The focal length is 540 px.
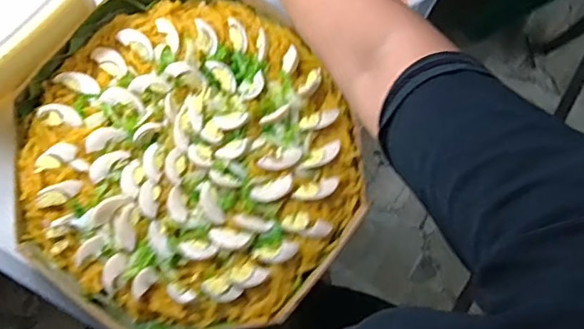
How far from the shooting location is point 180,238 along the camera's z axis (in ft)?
1.836

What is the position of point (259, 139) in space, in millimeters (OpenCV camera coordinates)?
(-35, -26, 575)

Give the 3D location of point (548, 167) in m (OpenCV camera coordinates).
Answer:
(0.114, 0.001, 0.252)

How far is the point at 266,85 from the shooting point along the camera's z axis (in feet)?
1.922

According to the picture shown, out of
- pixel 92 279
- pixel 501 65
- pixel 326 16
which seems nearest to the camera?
pixel 326 16

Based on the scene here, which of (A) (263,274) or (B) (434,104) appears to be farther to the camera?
(A) (263,274)

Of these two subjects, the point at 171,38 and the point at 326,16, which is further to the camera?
the point at 171,38

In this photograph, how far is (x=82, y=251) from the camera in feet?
1.763

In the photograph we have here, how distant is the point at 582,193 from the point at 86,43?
0.485 metres

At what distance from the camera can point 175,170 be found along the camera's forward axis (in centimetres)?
56.2

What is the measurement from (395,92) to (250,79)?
0.272 m

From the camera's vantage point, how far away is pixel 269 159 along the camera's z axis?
0.575 meters

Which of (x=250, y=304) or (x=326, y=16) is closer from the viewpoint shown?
(x=326, y=16)

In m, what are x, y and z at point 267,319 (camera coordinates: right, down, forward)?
(-0.027, 0.158, 0.569)

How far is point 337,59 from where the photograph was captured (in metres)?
0.395

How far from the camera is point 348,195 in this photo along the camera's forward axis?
1.943 ft

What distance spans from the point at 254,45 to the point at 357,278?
86.1cm

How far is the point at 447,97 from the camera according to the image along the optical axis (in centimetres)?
30.3

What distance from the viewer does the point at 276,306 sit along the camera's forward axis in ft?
1.870

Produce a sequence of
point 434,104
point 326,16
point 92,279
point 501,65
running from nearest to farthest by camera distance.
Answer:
point 434,104 → point 326,16 → point 92,279 → point 501,65

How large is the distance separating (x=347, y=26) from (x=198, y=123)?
23.9cm

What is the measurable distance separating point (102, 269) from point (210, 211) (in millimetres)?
122

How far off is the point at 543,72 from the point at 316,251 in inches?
44.75
